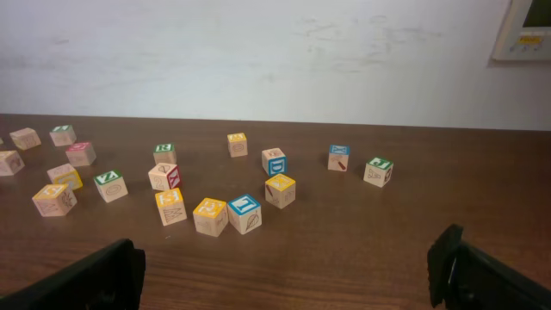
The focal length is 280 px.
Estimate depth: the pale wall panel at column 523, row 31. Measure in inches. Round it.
20 inches.
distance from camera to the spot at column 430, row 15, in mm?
510 millimeters.
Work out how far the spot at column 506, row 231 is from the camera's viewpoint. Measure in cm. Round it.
34 centimeters.
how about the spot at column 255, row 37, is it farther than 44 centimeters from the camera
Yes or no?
Yes.
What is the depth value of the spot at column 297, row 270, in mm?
290 millimeters.
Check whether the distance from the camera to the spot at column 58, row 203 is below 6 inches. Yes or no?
No.
